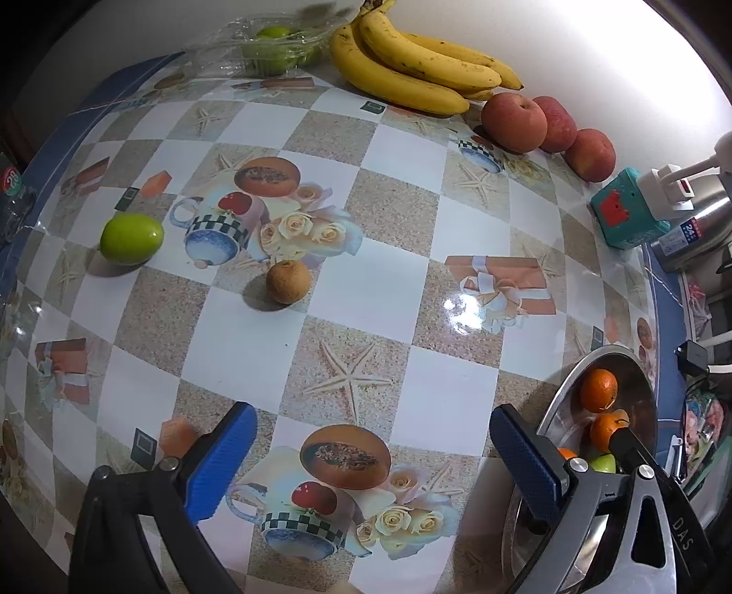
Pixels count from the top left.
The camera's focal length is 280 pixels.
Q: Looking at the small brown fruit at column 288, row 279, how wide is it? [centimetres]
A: around 2.5 cm
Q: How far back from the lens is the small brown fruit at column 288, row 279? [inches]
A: around 5.8 in
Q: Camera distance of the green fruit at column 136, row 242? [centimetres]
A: around 12.8 cm
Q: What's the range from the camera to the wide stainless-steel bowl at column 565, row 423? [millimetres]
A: around 180 mm
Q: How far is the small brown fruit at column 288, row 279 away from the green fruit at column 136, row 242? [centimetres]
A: around 11.2 cm
